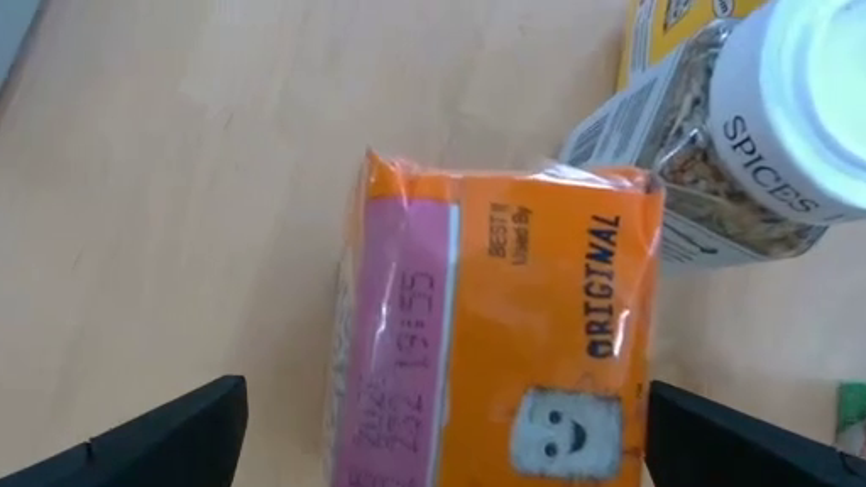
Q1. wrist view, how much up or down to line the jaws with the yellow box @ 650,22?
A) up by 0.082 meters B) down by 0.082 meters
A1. A

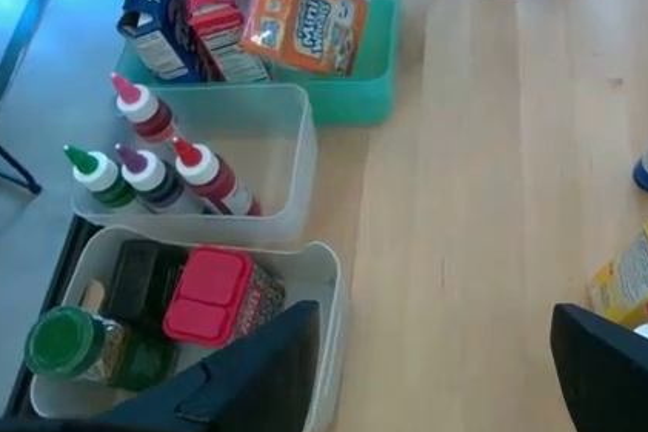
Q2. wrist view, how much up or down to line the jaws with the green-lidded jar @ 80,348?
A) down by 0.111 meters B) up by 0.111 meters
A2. A

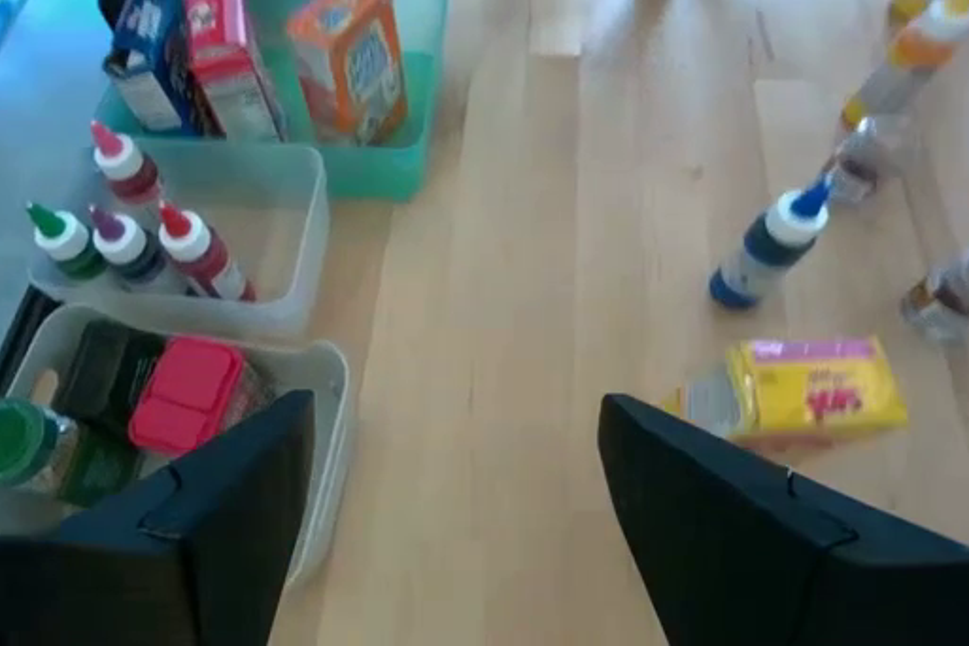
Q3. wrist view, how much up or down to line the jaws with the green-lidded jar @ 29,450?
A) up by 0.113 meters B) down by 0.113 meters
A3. B

